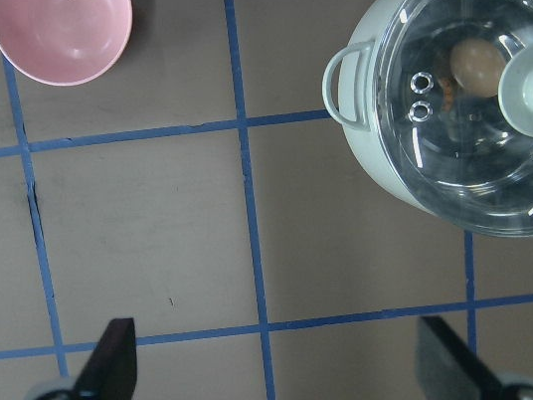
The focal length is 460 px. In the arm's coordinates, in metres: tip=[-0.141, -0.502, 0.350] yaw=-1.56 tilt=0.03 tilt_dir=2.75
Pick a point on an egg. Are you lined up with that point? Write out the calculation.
Egg: at (476, 62)
Where the gripper would land: (252, 173)
Gap right in the picture ≈ 0.200 m
Gap up in the picture ≈ 0.113 m
Picture right, in the arm's axes = (cos(yaw), sin(yaw)) = (cos(-1.56), sin(-1.56)) = (0.011, -1.000)
Picture up, in the arm's axes = (-sin(yaw), cos(yaw)) = (1.000, 0.011)
Move = gap right * picture right + gap up * picture up = 0.200 * (0.011, -1.000) + 0.113 * (1.000, 0.011) = (0.115, -0.199) m
Target = tip + move = (-0.141, -0.502) + (0.115, -0.199) = (-0.026, -0.701) m
Length of the move = sqrt(0.115^2 + (-0.199)^2) = 0.230 m
Lined up (within 0.02 m)? 0.230 >= 0.02, so no
